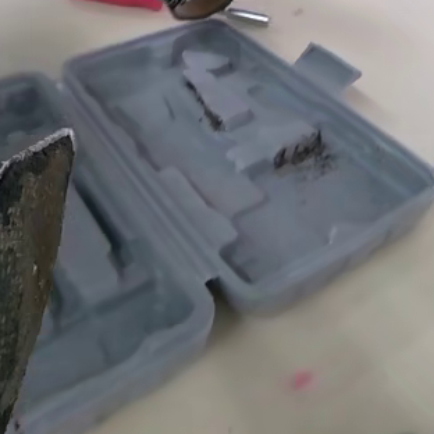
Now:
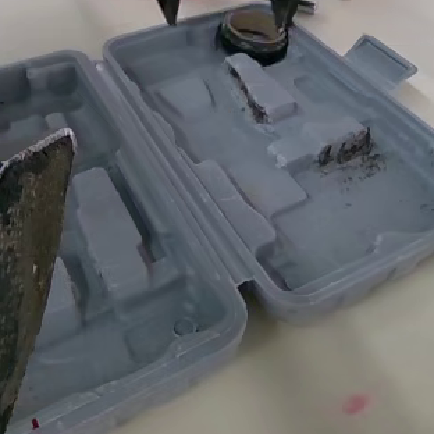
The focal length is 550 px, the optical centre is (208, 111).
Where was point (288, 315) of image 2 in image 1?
[252, 307]
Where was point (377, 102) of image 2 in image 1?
[330, 107]
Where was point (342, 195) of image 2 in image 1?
[300, 195]
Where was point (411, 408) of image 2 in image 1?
[367, 387]
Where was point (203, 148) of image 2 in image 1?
[164, 157]
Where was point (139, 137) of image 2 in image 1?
[105, 147]
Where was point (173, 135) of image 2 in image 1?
[137, 145]
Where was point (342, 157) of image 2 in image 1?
[297, 159]
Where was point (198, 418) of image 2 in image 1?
[168, 407]
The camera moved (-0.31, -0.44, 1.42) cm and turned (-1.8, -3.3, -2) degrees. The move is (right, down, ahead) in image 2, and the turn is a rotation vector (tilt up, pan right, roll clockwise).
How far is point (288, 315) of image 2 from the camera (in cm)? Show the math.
Match in image 1: (252, 307)
Lens distortion: small
Corrected for the turn = (252, 307) rotated by (1.8, 3.3, 2) degrees = (277, 291)
Shift in y = 291 - 315 = -24 px
Pixels from centre = 291 - 111 = 180 px
Depth = (focal length · move down - pixels from centre · move ahead) / shift = (550 · (-0.44) - 180 · 1.42) / (-24) = (-242 - 255.6) / (-24) = -497.6 / (-24) = 20.7 cm
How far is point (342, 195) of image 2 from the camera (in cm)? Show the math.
Match in image 1: (300, 195)
Lens distortion: small
Corrected for the turn = (300, 195) rotated by (1.8, 3.3, 2) degrees = (330, 182)
Shift in y = 182 - 195 = -13 px
Pixels from centre = 182 - 111 = 71 px
Depth = (focal length · move down - pixels from centre · move ahead) / shift = (550 · (-0.44) - 71 · 1.42) / (-13) = (-242 - 100.82) / (-13) = -342.82 / (-13) = 26.4 cm
